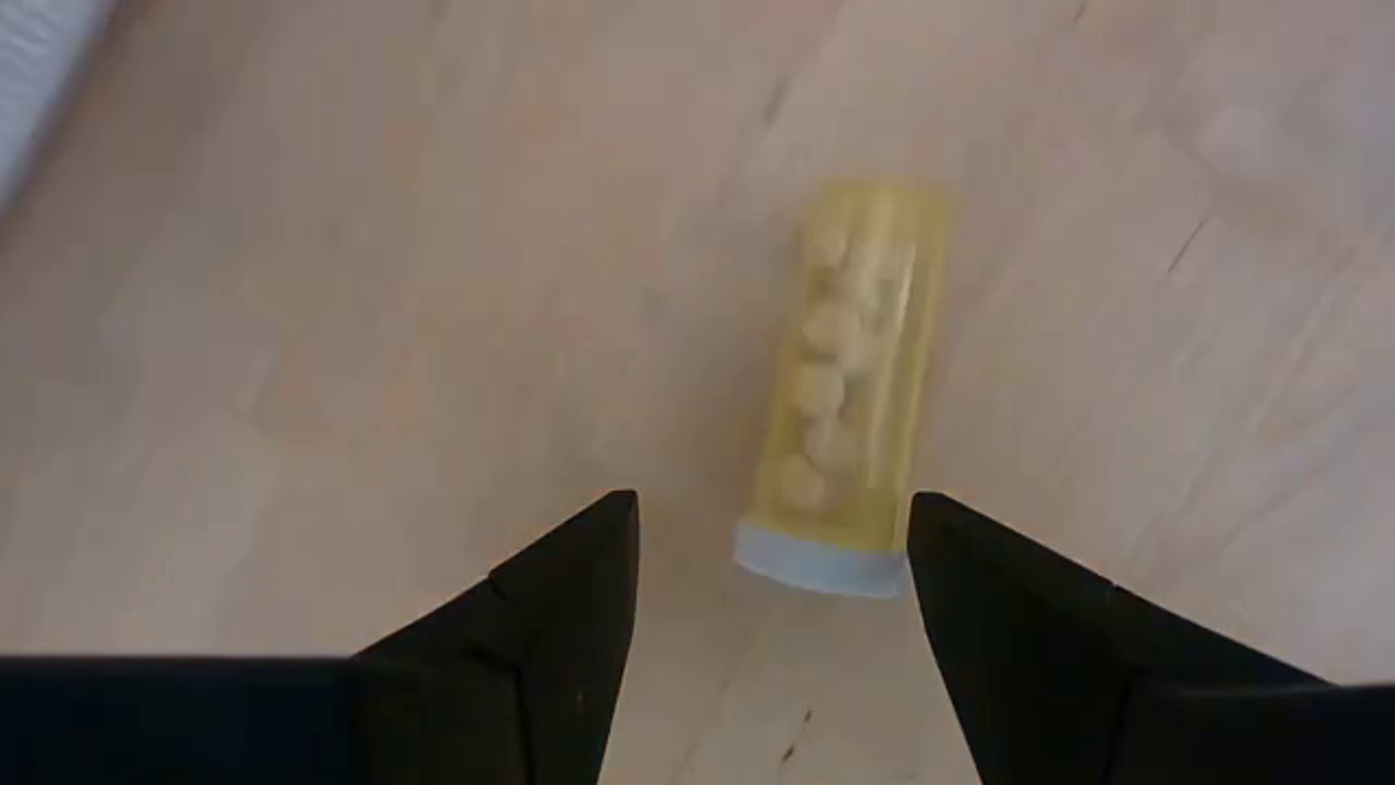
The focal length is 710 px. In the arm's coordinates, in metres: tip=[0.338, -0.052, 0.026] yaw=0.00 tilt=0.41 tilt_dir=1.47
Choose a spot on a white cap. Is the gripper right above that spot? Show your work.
White cap: pixel (820, 559)
Going straight down, the gripper lands at: (764, 518)
Offset right in the picture ≈ 0.008 m
Offset up in the picture ≈ -0.006 m
Picture right, in the arm's axes = (cos(yaw), sin(yaw)) = (cos(0.00), sin(0.00)) = (1.000, 0.000)
Picture up, in the arm's axes = (-sin(yaw), cos(yaw)) = (0.000, 1.000)
Move = offset right × picture right + offset up × picture up = 0.008 × (1.000, 0.000) + (-0.006) × (0.000, 1.000) = (0.008, -0.006) m
New position = tip + move = (0.338, -0.052) + (0.008, -0.006) = (0.346, -0.058) m
Distance to move = √(0.008² + (-0.006)²) = 0.010 m
Lined up (within 0.02 m)? 0.010 < 0.02, so yes
